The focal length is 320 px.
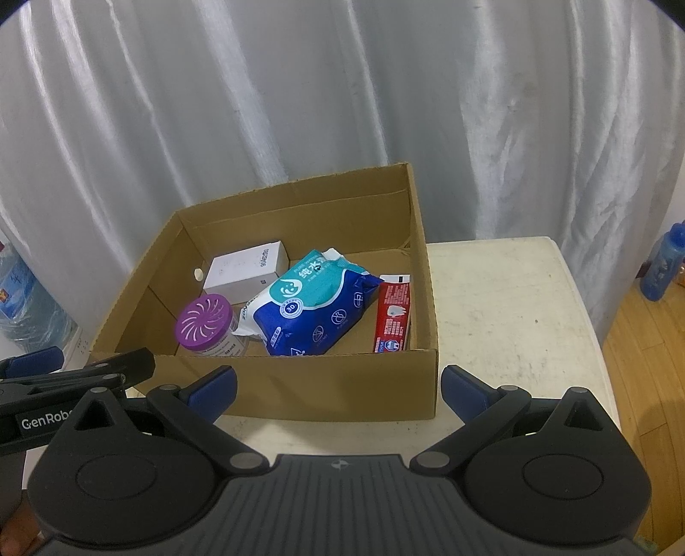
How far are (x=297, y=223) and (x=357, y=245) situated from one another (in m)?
0.077

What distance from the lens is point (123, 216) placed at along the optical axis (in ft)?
1.562

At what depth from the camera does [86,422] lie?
6.2cm

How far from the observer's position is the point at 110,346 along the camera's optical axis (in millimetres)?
250

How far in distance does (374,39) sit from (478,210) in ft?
0.925

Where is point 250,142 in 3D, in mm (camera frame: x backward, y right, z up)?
(-397, -123, 209)

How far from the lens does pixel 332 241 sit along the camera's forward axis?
15.08 inches

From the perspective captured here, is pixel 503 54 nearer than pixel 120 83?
Yes

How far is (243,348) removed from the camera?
1.030ft

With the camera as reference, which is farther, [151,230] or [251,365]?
[151,230]

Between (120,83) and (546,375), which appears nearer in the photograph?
(546,375)

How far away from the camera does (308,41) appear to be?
1.036 feet

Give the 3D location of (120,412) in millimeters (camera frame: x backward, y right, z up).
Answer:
(-65, -57, -32)

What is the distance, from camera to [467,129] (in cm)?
35.9

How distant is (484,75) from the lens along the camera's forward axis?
0.310m

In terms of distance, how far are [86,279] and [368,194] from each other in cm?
67.1

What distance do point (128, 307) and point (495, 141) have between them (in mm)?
493

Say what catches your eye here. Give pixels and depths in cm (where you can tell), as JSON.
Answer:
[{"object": "white table", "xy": [510, 308], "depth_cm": 28.3}, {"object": "purple-lidded round jar", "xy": [204, 323], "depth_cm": 29.1}, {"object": "red toothpaste box", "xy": [394, 319], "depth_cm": 28.7}, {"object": "blue bottle", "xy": [662, 265]}, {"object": "open cardboard box", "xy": [330, 396], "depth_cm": 21.6}, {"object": "white carton", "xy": [246, 270], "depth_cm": 36.0}]
